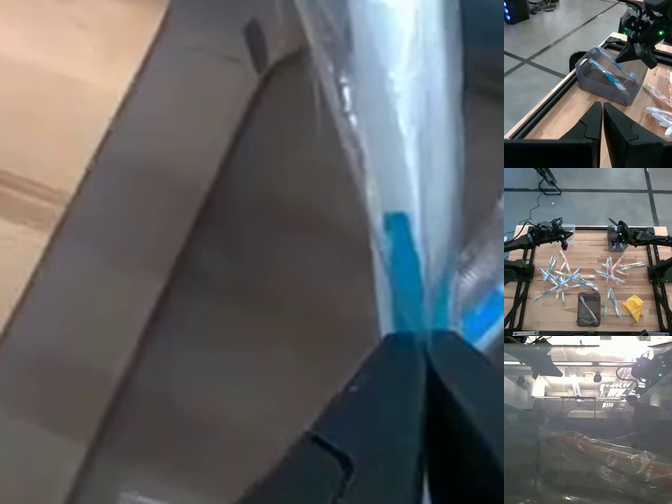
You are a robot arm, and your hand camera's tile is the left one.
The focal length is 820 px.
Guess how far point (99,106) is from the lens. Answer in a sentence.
Relative to the camera, point (99,106) sits at a depth of 23.1 centimetres.
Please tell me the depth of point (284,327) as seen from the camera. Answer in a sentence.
The camera depth at point (284,327) is 20.6 centimetres.
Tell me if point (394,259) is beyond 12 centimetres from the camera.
No
